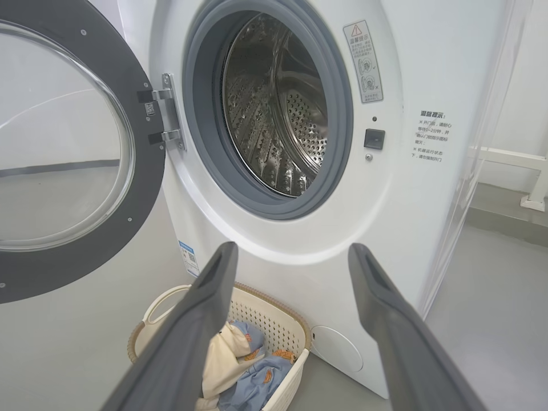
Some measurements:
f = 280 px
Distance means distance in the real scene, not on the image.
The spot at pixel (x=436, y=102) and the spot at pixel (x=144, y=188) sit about fifty-one centimetres from each other.
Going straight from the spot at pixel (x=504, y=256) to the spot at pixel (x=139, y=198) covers one hundred four centimetres.
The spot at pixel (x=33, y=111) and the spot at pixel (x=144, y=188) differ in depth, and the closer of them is the spot at pixel (x=33, y=111).
